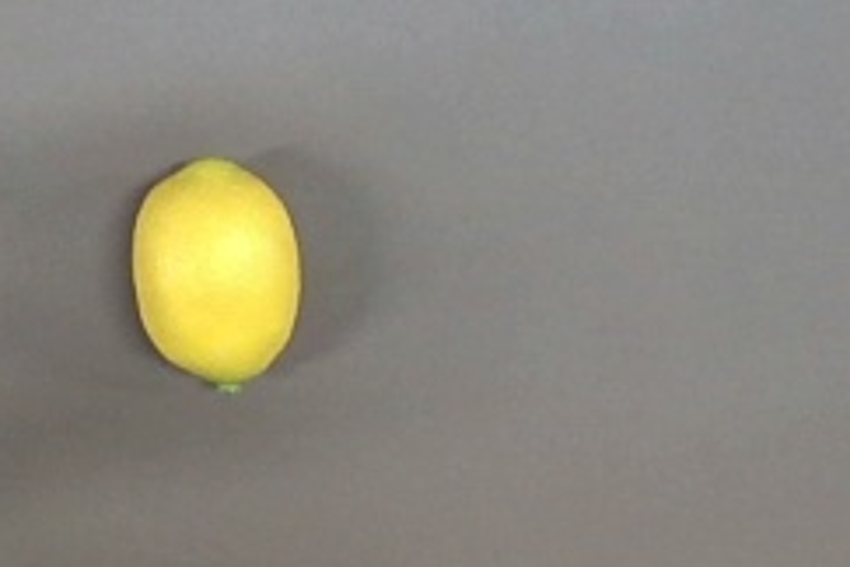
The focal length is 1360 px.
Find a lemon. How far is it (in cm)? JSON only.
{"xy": [211, 239], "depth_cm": 50.5}
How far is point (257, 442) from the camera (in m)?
0.58
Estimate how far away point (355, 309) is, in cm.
56.0
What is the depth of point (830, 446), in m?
0.58
